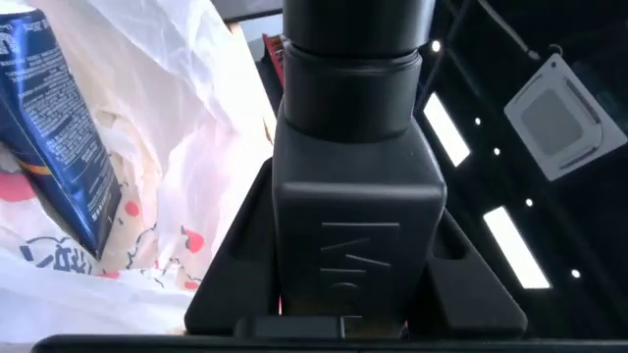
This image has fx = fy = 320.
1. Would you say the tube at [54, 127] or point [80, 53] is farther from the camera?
point [80, 53]
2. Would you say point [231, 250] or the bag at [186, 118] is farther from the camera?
bag at [186, 118]
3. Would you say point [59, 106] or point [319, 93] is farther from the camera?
point [59, 106]
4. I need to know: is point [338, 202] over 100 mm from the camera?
No.
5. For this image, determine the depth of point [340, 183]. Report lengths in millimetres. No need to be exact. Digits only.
62
